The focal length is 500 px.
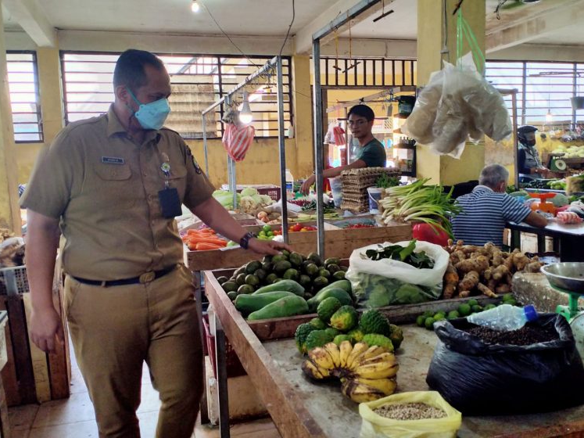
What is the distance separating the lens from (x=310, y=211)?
6.23 m

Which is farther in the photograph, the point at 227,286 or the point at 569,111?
the point at 569,111

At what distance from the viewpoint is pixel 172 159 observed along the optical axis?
98.9 inches

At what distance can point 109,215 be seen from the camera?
2.21 m

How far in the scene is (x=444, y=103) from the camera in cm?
297

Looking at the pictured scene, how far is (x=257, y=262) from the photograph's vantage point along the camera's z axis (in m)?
2.84

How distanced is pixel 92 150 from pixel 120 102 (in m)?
0.25

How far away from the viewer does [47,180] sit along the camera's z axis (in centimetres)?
212

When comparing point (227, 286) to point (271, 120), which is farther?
point (271, 120)

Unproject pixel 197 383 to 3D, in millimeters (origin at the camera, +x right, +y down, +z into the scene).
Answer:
(-457, 796, 2438)

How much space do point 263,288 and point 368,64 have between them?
1308 centimetres

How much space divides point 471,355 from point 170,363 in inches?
57.6

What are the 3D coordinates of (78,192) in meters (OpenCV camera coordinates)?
(-0.93, -0.12, 2.19)

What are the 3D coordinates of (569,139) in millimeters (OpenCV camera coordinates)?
(6567, -1878, 11953)

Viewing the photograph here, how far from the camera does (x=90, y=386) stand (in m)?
2.24

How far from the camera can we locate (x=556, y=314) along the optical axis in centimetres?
158

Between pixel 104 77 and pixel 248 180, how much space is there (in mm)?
3860

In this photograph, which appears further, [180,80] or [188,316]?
[180,80]

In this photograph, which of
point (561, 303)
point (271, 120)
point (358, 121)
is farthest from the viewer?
point (271, 120)

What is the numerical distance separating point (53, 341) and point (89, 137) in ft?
3.00

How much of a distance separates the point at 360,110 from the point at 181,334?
153 inches

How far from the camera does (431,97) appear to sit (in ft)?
10.0

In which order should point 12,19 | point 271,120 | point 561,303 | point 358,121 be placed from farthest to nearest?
point 271,120 → point 12,19 → point 358,121 → point 561,303
